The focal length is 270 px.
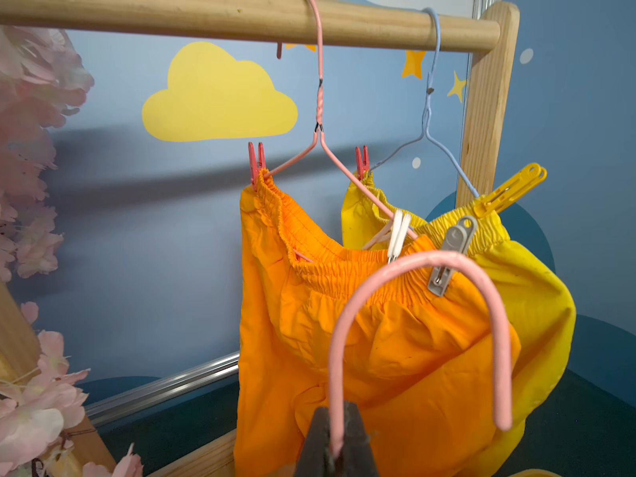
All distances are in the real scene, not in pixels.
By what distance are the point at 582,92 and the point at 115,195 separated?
0.80 meters

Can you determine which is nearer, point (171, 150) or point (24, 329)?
point (24, 329)

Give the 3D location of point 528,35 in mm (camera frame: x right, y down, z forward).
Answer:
(404, -361, 516)

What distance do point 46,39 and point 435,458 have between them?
1.311 feet

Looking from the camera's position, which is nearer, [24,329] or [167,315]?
[24,329]

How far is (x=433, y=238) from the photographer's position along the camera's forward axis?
0.642 feet

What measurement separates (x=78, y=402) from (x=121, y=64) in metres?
0.41

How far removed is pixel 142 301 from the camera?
1.627ft

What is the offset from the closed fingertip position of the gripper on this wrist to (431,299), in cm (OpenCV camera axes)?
(8.0, -1.4, 10.3)

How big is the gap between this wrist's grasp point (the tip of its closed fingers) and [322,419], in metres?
0.01

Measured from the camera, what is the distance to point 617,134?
0.43m

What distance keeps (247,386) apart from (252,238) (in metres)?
0.20

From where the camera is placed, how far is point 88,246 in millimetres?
443

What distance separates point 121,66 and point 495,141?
51.0cm

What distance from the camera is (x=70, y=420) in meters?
0.17

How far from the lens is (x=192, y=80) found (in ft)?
1.42

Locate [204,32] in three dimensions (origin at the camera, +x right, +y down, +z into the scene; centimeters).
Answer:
(-7.7, -13.2, 20.0)

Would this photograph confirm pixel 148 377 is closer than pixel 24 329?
No

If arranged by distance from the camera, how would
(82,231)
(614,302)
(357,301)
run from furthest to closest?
(614,302) → (82,231) → (357,301)

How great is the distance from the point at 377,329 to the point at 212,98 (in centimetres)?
42.0

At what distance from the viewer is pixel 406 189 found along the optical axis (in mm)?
642

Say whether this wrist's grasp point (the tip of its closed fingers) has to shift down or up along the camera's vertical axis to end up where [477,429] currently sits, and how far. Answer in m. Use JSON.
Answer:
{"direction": "down", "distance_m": 0.073}

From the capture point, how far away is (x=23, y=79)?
0.19 metres

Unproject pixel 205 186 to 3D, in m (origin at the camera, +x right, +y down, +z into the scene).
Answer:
(-0.193, -0.081, 0.480)

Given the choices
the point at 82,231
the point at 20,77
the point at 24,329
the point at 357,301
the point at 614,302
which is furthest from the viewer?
the point at 614,302

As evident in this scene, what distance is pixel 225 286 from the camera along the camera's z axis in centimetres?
54.4

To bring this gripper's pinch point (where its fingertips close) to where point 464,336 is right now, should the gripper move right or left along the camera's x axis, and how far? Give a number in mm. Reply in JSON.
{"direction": "right", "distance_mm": 98}
